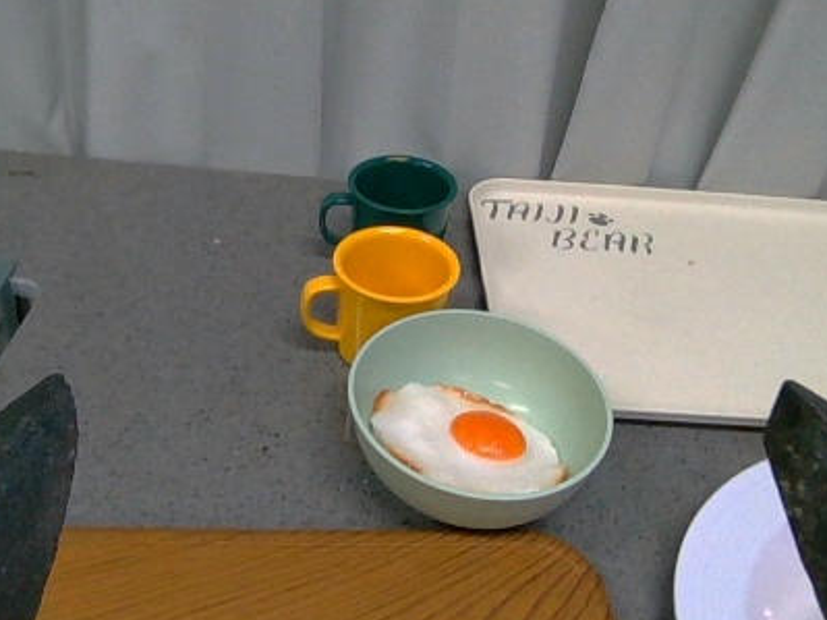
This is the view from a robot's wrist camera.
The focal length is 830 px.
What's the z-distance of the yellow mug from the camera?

The scene depth at the yellow mug is 524 millimetres.

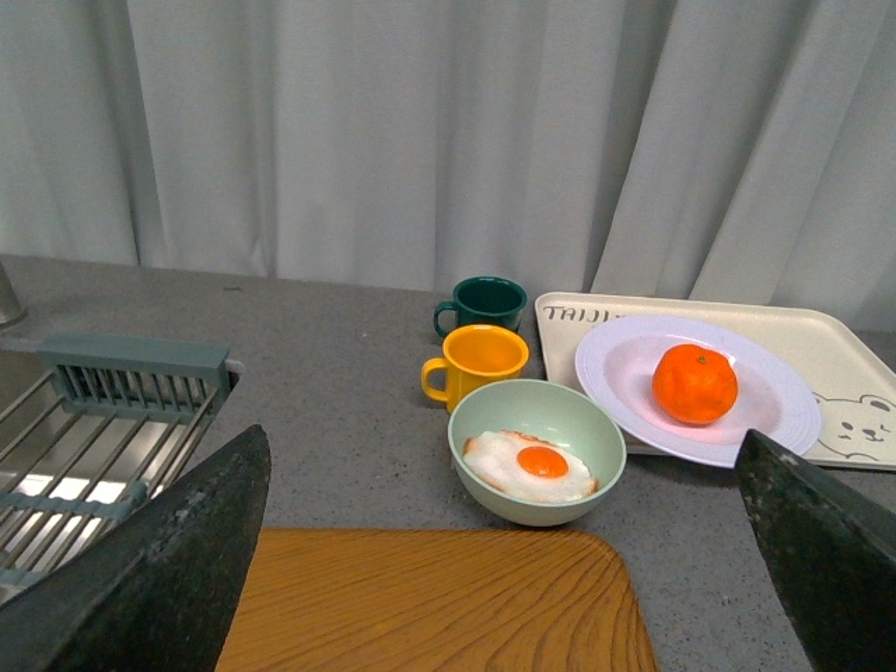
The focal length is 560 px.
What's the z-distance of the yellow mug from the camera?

The scene depth at the yellow mug is 523 millimetres.

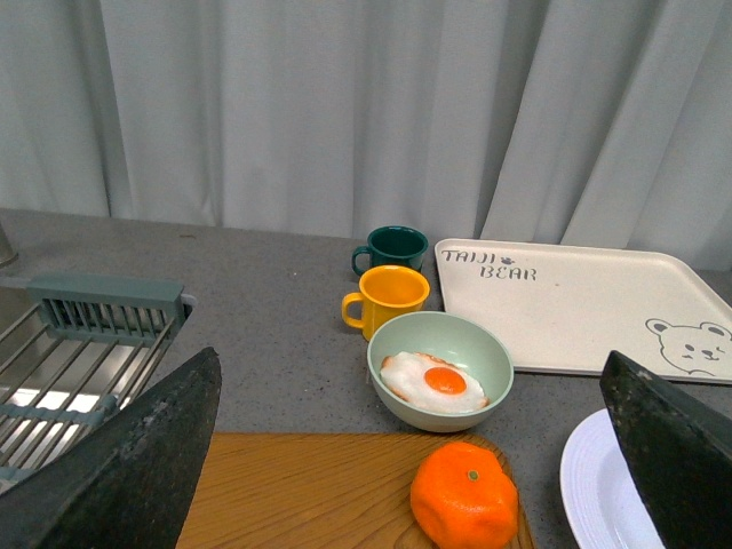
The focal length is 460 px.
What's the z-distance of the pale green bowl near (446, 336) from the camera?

The scene depth at the pale green bowl is 471 millimetres.

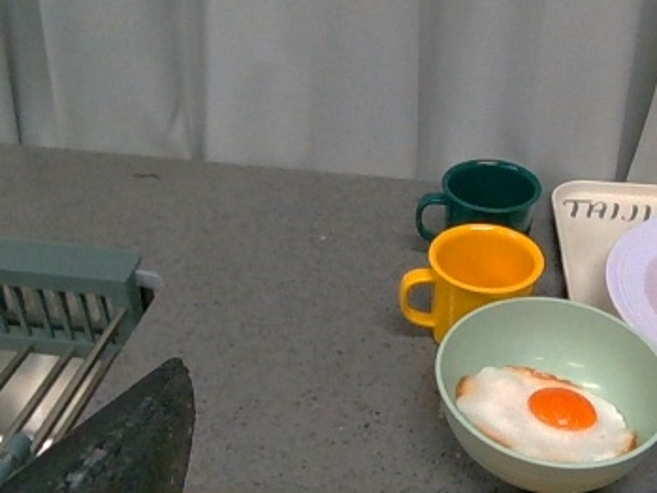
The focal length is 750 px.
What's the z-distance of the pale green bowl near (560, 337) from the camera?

The scene depth at the pale green bowl is 474 millimetres.

